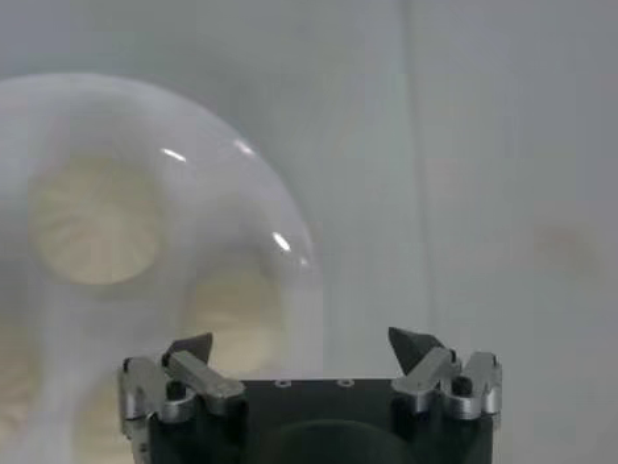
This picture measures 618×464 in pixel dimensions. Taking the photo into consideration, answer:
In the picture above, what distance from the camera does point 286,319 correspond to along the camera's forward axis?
1.149 feet

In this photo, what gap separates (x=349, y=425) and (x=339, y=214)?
288 millimetres

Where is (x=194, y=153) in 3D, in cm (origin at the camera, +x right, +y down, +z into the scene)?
(-8.2, -5.6, 30.6)

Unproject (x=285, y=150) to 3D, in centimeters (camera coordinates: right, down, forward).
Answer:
(-2.1, -7.1, 38.2)

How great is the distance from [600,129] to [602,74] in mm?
47

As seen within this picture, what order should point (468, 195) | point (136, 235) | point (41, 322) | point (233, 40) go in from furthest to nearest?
point (468, 195), point (233, 40), point (136, 235), point (41, 322)

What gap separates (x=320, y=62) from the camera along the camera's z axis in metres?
0.422

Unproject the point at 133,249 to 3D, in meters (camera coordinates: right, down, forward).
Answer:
(-0.118, 0.012, 0.285)

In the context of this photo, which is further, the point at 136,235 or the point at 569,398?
the point at 569,398

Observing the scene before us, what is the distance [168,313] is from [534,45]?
1.338ft

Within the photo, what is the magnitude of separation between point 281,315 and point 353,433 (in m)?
0.215

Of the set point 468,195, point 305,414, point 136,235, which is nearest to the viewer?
point 305,414

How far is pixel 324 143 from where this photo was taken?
41.3 centimetres

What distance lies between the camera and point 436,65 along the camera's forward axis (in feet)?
1.640

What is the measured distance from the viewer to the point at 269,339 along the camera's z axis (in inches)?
13.48

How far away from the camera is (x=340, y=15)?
0.448m

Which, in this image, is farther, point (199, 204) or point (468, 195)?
point (468, 195)

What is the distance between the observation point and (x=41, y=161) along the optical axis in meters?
0.247

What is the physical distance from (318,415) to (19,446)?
0.634ft

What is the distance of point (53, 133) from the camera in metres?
0.248

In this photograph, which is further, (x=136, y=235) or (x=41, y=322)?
(x=136, y=235)

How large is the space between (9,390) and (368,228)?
32.3 centimetres

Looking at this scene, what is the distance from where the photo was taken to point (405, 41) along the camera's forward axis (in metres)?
0.510
